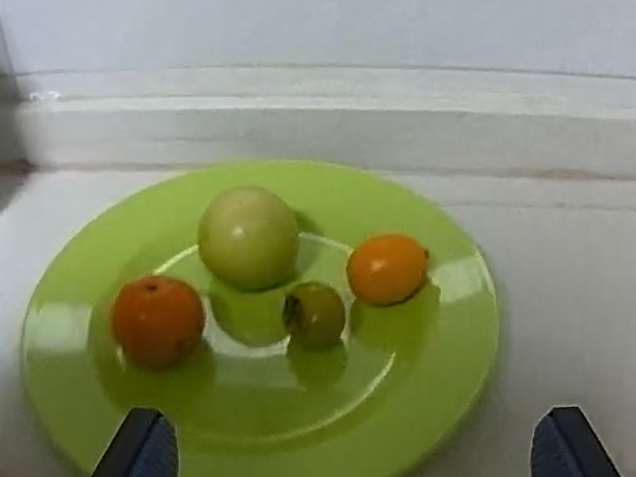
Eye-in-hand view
[request] In the horizontal range covered by the smoother orange at (386, 268) and the small orange at (158, 316), is the smoother orange at (386, 268) at the left or right end?
[reply] Right.
[request] If the robot finishes with the small orange at (158, 316) and moves on to the smoother orange at (386, 268), is its sideways motion in the image to the right or left?
[reply] Right.
